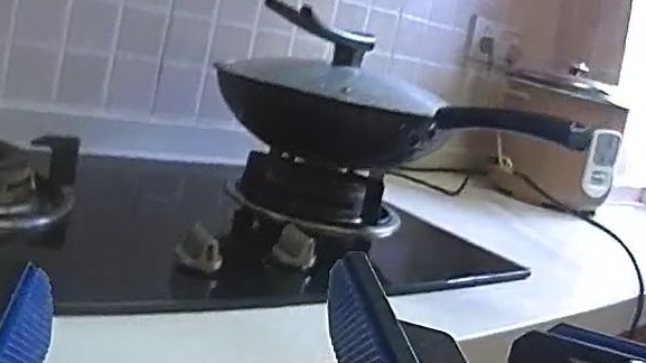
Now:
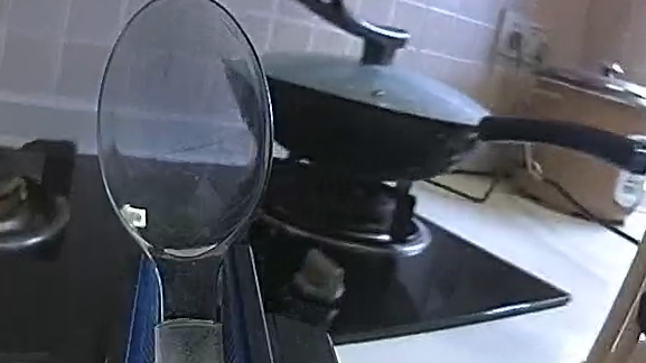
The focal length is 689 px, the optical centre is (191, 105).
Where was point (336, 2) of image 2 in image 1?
[306, 10]
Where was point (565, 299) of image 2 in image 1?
[525, 273]
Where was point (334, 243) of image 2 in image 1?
[310, 225]
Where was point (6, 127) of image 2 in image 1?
[14, 128]
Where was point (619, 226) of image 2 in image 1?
[590, 216]
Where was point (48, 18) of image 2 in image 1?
[49, 31]
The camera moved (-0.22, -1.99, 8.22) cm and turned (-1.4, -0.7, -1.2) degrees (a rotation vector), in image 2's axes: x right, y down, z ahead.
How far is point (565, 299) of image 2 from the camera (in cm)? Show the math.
Same point in image 1: (525, 273)
Lens distortion: too large to triangulate
Estimated depth: about 61.5 cm
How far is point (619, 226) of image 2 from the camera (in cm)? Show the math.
Same point in image 1: (590, 216)
Lens distortion: too large to triangulate
Estimated depth: about 99.5 cm
